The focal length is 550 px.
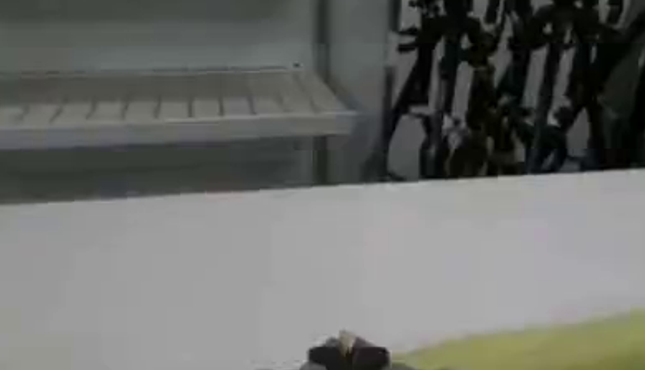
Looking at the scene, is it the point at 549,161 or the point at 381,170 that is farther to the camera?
the point at 549,161

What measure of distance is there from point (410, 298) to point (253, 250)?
0.13 m

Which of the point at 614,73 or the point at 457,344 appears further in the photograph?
the point at 614,73

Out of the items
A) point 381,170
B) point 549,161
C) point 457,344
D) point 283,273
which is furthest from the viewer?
point 549,161

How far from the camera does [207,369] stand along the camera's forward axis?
0.31 meters

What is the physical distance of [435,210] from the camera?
51.2 cm

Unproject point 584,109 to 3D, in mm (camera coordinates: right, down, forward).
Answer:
(670, -191, 1416)

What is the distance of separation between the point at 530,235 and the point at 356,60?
62.3 cm

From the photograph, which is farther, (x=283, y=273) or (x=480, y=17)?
(x=480, y=17)

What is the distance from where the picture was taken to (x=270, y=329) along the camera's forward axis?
1.128ft

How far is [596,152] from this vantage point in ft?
4.64

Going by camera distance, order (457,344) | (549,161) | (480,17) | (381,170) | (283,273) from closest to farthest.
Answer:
(457,344), (283,273), (381,170), (480,17), (549,161)

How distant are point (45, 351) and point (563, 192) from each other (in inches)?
19.32

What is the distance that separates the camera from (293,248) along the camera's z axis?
1.448 ft

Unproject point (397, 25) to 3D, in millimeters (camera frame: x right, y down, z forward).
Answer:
(117, -247, 870)

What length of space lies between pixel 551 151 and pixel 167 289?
1170 millimetres

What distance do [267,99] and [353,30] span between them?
0.21m

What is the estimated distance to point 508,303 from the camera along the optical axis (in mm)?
380

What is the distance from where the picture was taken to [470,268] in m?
0.42

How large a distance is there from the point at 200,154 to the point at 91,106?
0.34 m

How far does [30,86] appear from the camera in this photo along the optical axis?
1.11m

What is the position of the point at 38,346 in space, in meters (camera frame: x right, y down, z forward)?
(-0.172, 0.097, 0.320)

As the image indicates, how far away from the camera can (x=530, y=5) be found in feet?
3.80
